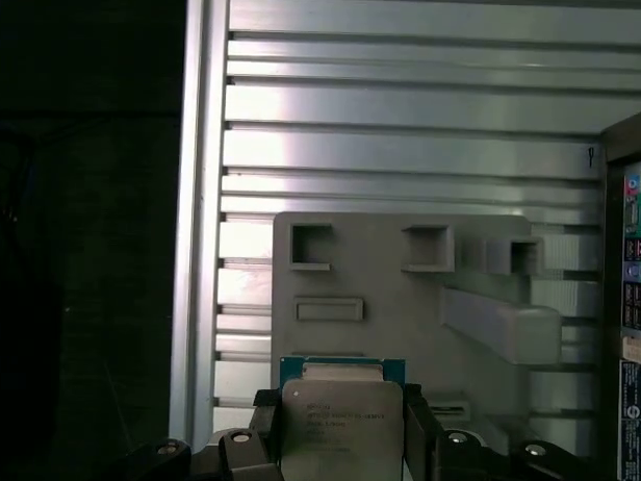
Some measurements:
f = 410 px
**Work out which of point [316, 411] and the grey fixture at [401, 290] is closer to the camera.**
Looks like point [316, 411].

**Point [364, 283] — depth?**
Maybe 34.8 cm.

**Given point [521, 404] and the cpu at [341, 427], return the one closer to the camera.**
Pretty sure it's the cpu at [341, 427].

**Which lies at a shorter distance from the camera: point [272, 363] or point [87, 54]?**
Point [272, 363] is in front.

